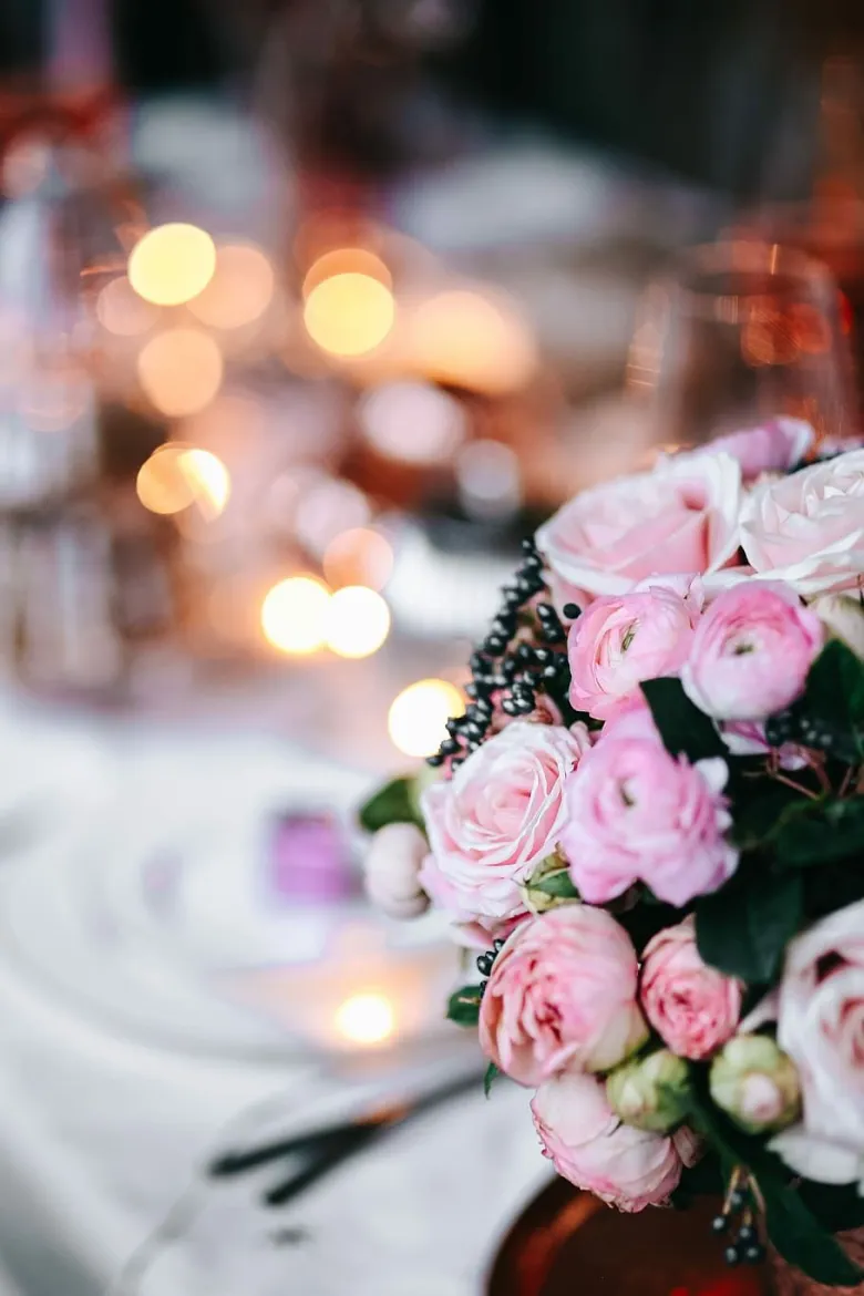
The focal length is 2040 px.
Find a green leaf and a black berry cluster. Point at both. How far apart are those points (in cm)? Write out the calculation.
Green leaf: at (750, 922), depth ≈ 54.1 cm
Black berry cluster: at (512, 661), depth ≈ 65.4 cm
Difference in the image plane ≈ 9.0 cm
Depth difference = 65.4 - 54.1 = 11.3 cm
Straight-line distance = √(difference in the image plane² + depth difference²) = √(9.0² + 11.3²) = 14.4 cm
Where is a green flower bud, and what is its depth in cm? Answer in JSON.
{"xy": [756, 1083], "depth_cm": 53.4}
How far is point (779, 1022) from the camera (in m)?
0.543
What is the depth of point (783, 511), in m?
0.597
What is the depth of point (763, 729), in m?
0.552
